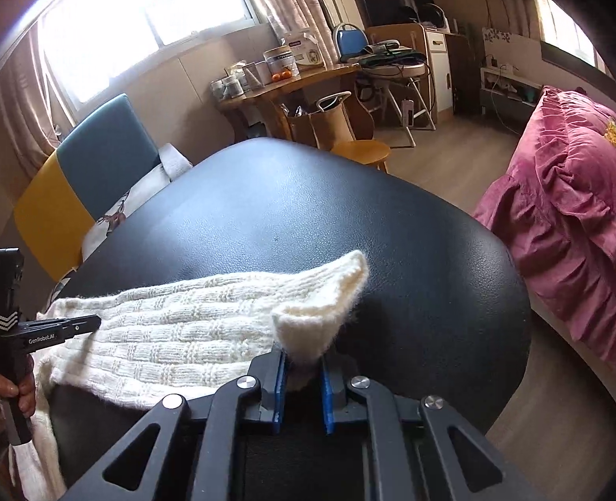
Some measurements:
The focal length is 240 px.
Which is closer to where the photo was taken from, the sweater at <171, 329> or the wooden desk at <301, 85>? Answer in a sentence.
The nearer to the camera, of the sweater at <171, 329> and the wooden desk at <301, 85>, is the sweater.
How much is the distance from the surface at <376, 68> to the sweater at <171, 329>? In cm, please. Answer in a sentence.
In the real scene, the surface at <376, 68> and the sweater at <171, 329> are separated by 134.9 cm, point to point.
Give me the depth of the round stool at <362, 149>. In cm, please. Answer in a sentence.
The range from the camera to the round stool at <362, 149> is 93.4 cm.
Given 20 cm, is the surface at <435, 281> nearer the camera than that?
yep
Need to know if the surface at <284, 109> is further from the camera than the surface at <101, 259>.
yep
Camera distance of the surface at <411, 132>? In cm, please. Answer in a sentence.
The surface at <411, 132> is at a depth of 140.8 cm.
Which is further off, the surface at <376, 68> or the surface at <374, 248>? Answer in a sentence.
Of the surface at <376, 68> and the surface at <374, 248>, the one sitting further away is the surface at <376, 68>.
